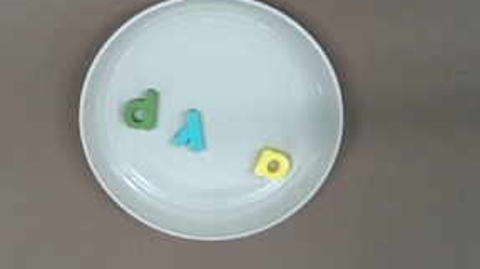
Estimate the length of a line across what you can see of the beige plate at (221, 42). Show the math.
True span: about 19.9 cm
Opposite edges: (79, 116), (343, 116)
Apparent span = 343 - 79 = 264 px
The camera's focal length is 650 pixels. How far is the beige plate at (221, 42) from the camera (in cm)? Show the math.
Depth = focal length * true span / apparent span = 650 * 19.9 / 264 = 49.0 cm
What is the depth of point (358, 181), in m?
0.53
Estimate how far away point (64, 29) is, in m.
0.49
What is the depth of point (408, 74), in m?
0.49
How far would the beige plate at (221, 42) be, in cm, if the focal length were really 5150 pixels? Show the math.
Depth = focal length * true span / apparent span = 5150 * 19.9 / 264 = 388.2 cm
